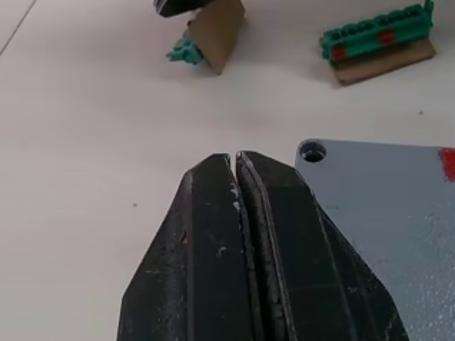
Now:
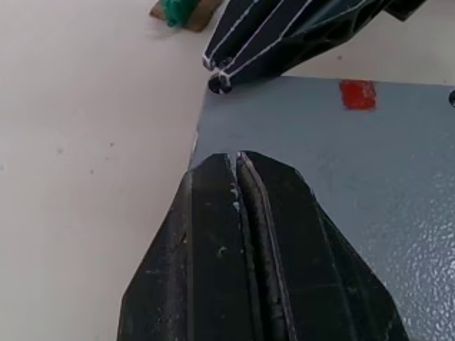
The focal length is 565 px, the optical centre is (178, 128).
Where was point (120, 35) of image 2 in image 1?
[195, 86]
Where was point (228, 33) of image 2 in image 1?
moved
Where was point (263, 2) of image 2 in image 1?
moved
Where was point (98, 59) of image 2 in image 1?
[172, 112]
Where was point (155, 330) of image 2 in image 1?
on the gripper
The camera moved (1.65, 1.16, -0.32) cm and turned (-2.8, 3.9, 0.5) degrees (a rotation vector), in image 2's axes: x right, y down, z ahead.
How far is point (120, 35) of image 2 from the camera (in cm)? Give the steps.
Match in image 1: (195, 86)
Lens distortion: small
With the camera's turn undone = (195, 86) rotated by (2.8, -3.9, -0.5) degrees = (156, 58)
Parallax in x = 156 - 120 = 36 px
Pixels from centre = 156 - 178 = -22 px
Depth = (focal length * move right - pixels from centre * move ahead) / parallax = (565 * 1.65 - (-22) * (-0.32)) / 36 = (932.25 - 7.04) / 36 = 925.21 / 36 = 25.7 cm
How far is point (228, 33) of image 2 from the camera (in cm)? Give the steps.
Match in image 1: it moved, so can't triangulate
Depth ~ 16.1 cm
